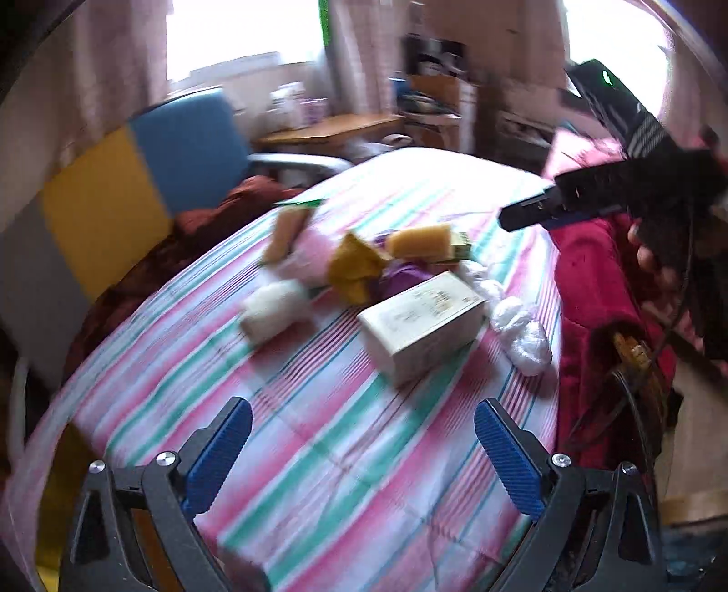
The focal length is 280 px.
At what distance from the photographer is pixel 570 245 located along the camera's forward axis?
20.2cm

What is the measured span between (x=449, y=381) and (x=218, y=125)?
1.061 metres

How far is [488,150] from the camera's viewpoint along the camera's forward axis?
199.2 cm

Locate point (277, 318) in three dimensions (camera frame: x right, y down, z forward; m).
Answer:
(-0.082, 0.000, 0.264)

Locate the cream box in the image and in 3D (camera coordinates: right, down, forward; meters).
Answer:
(423, 319), at (0.049, 0.000, 0.217)

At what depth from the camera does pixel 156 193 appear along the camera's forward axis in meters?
0.644

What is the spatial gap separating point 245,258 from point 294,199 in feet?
0.666

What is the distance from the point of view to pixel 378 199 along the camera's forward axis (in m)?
0.478

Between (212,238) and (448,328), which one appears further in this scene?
(212,238)

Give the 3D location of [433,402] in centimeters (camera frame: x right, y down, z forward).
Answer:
(5.9, 6.8, 21.9)

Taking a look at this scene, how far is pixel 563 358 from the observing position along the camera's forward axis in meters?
0.206

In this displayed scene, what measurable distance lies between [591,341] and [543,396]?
78mm

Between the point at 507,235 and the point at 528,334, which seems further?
the point at 507,235

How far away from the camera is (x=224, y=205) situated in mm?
517

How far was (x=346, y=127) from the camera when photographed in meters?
0.928

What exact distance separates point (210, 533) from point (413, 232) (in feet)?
1.111

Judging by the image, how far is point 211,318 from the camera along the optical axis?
1.027 ft

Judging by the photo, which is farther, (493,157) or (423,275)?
(493,157)
